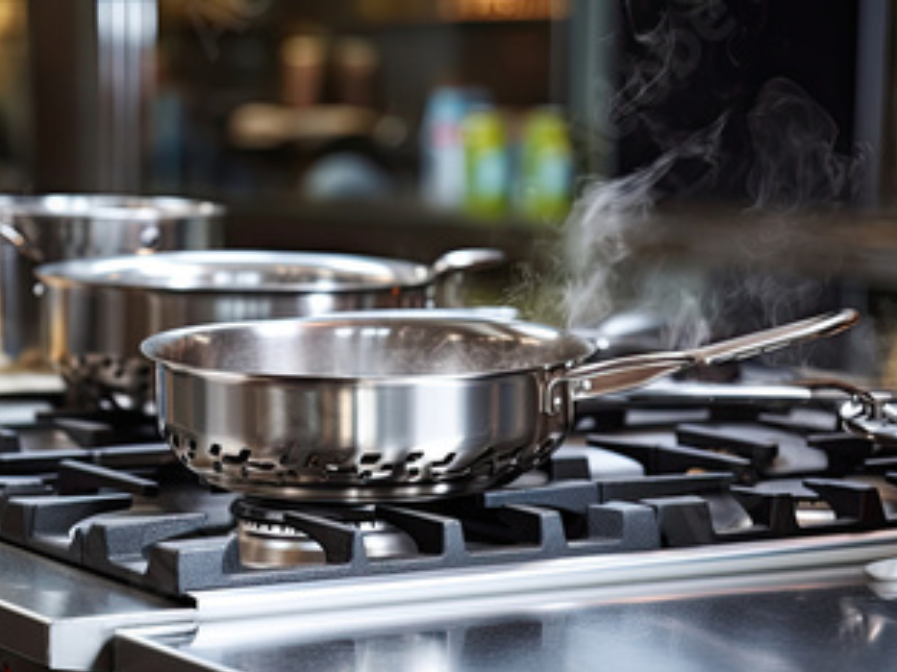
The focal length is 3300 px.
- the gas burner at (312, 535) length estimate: 0.3 feet
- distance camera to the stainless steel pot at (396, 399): 6.3 feet
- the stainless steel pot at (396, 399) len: 1.4 feet
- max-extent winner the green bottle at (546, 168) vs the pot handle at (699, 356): The pot handle
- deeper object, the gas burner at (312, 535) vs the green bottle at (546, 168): The green bottle
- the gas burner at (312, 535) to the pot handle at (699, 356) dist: 0.9 feet
